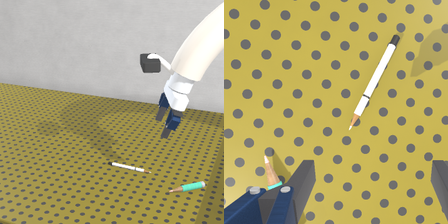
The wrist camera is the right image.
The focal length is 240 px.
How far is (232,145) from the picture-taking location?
270 mm

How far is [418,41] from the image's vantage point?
0.862ft

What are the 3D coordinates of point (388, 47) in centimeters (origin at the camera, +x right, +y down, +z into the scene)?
(5.9, -7.1, 25.8)

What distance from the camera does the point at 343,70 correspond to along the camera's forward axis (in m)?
0.266

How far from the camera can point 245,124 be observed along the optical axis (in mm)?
270

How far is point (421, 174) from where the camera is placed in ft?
0.849

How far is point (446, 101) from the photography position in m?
0.259

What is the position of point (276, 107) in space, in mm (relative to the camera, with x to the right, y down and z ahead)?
(-63, -4, 269)

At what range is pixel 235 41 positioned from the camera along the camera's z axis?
272 mm

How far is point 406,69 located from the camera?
10.34 inches

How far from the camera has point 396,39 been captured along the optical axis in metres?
0.256
